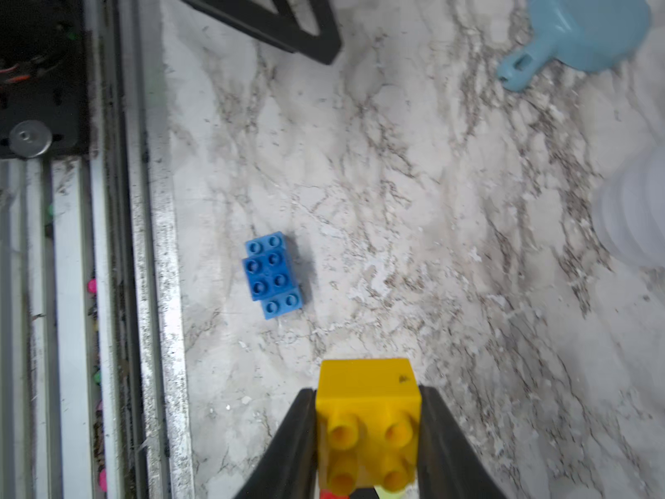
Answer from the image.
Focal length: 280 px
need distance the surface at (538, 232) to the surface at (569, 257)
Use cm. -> about 4.0 centimeters
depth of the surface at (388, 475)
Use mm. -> about 87 millimeters
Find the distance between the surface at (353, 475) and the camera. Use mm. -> about 84 millimeters
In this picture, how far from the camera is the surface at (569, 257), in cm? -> about 26.2 centimeters
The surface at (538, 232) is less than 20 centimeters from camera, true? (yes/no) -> no
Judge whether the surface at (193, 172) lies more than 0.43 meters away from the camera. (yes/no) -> no
